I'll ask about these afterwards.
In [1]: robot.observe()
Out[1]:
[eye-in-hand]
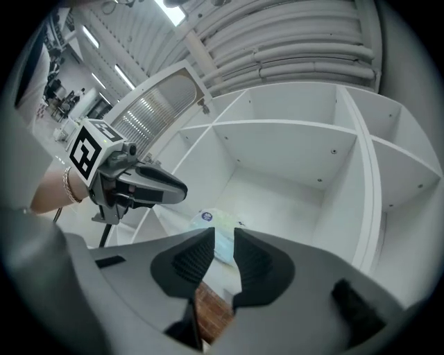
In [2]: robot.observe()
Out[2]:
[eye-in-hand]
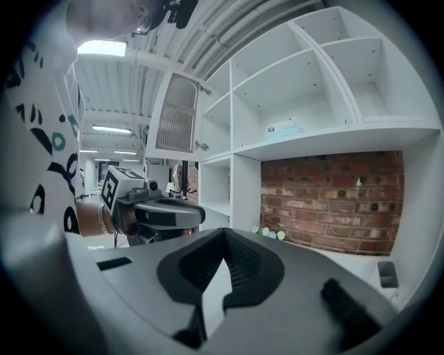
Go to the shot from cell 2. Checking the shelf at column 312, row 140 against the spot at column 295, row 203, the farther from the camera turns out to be the spot at column 295, row 203.
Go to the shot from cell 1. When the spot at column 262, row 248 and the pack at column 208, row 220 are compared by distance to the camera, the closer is the spot at column 262, row 248.
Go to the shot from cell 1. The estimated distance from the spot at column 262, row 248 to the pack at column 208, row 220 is 16.9 cm.
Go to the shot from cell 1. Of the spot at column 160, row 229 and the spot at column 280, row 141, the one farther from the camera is the spot at column 160, row 229.
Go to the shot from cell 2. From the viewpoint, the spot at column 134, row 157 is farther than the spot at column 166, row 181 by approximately 231.9 cm.
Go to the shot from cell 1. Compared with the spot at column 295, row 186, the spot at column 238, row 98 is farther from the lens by 6.2 cm.
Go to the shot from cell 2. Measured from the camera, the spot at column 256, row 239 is 7.9 cm away.
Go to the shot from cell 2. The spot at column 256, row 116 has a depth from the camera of 56.2 cm.
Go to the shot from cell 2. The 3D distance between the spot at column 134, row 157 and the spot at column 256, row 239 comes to 674.7 cm.
